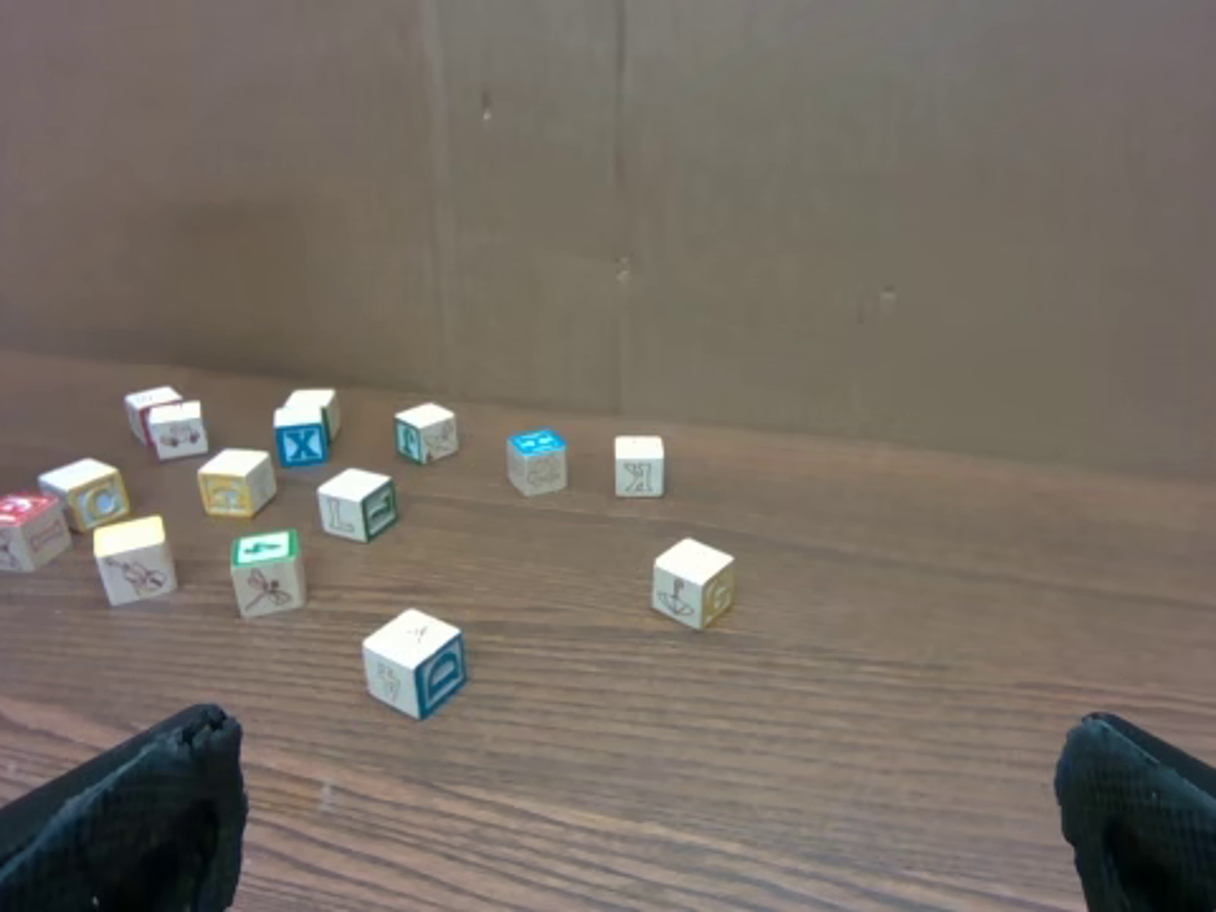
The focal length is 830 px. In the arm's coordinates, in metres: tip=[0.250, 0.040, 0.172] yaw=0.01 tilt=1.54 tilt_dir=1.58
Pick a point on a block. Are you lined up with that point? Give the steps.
Block: at (414, 657)
Going straight down, the gripper lands: below the picture
Offset right in the picture ≈ -0.102 m
Offset up in the picture ≈ 0.198 m
Picture right, in the arm's axes = (cos(yaw), sin(yaw)) = (cos(0.01), sin(0.01)) = (1.000, 0.010)
Picture up, in the arm's axes = (-sin(yaw), cos(yaw)) = (-0.010, 1.000)
Move = offset right × picture right + offset up × picture up = -0.102 × (1.000, 0.010) + 0.198 × (-0.010, 1.000) = (-0.104, 0.197) m
New position = tip + move = (0.250, 0.040) + (-0.104, 0.197) = (0.146, 0.237) m
Distance to move = √((-0.104)² + 0.197²) = 0.223 m
Lined up (within 0.02 m)? 0.223 ≥ 0.02, so no
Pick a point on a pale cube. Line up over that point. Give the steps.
Pale cube: at (267, 566)
Going straight down, the gripper lands: below the picture
Offset right in the picture ≈ -0.193 m
Offset up in the picture ≈ 0.265 m
Picture right, in the arm's axes = (cos(yaw), sin(yaw)) = (cos(0.01), sin(0.01)) = (1.000, 0.010)
Picture up, in the arm's axes = (-sin(yaw), cos(yaw)) = (-0.010, 1.000)
Move = offset right × picture right + offset up × picture up = -0.193 × (1.000, 0.010) + 0.265 × (-0.010, 1.000) = (-0.196, 0.263) m
New position = tip + move = (0.250, 0.040) + (-0.196, 0.263) = (0.054, 0.303) m
Distance to move = √((-0.196)² + 0.263²) = 0.328 m
Already lined up (within 0.02 m)? 0.328 ≥ 0.02, so no
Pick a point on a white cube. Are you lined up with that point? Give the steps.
White cube: at (690, 568)
Going straight down, the gripper lands: below the picture
Offset right in the picture ≈ 0.014 m
Offset up in the picture ≈ 0.270 m
Picture right, in the arm's axes = (cos(yaw), sin(yaw)) = (cos(0.01), sin(0.01)) = (1.000, 0.010)
Picture up, in the arm's axes = (-sin(yaw), cos(yaw)) = (-0.010, 1.000)
Move = offset right × picture right + offset up × picture up = 0.014 × (1.000, 0.010) + 0.270 × (-0.010, 1.000) = (0.011, 0.270) m
New position = tip + move = (0.250, 0.040) + (0.011, 0.270) = (0.261, 0.310) m
Distance to move = √(0.011² + 0.270²) = 0.270 m
Lined up (within 0.02 m)? 0.270 ≥ 0.02, so no
